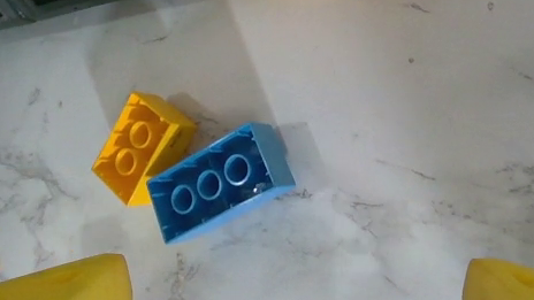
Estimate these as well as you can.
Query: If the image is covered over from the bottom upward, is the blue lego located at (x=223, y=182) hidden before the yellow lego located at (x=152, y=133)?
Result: Yes
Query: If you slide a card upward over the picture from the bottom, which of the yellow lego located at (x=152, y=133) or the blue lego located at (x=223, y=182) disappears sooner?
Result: The blue lego
